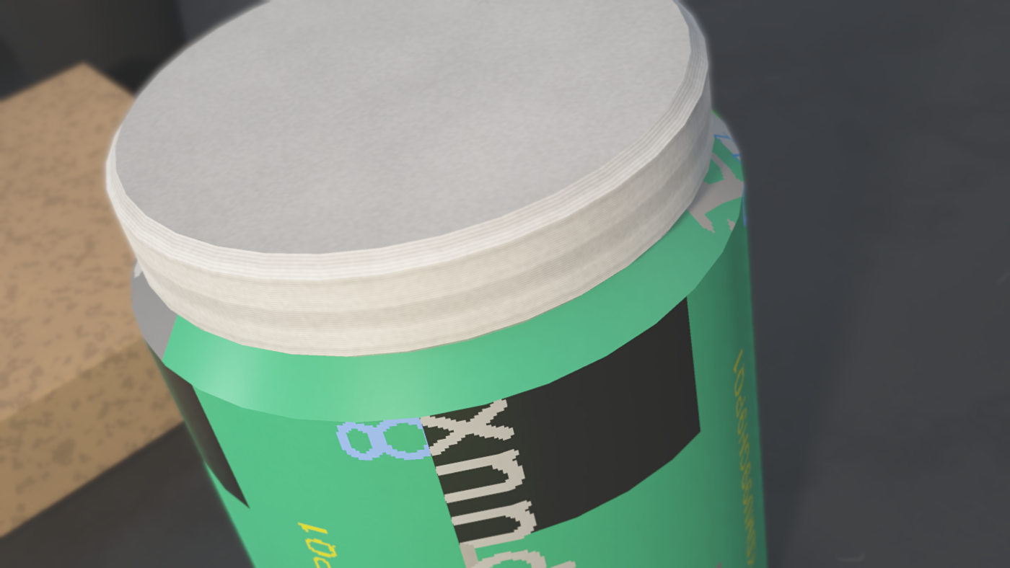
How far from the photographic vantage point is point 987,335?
251 millimetres

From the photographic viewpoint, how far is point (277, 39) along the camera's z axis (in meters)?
0.169

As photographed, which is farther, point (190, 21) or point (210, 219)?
point (190, 21)

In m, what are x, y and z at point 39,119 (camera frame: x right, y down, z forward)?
(-0.136, -0.048, 0.347)

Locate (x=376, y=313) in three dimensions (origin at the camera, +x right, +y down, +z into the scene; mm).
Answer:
(-14, 3, 128)

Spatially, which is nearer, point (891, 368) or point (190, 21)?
point (891, 368)

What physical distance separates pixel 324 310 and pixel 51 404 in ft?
0.476

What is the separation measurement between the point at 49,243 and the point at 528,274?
7.90 inches

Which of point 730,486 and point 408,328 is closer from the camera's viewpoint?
point 408,328

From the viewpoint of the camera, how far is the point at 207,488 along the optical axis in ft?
0.841

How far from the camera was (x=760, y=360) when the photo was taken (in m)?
0.257

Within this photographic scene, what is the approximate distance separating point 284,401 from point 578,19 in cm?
6.4

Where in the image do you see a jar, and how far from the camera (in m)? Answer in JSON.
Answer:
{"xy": [452, 283], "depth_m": 0.126}

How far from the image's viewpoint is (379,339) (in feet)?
0.428

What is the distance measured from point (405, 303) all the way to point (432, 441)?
1.8 cm

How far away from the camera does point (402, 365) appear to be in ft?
0.439

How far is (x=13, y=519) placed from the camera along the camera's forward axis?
25.5cm

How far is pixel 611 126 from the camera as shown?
135mm
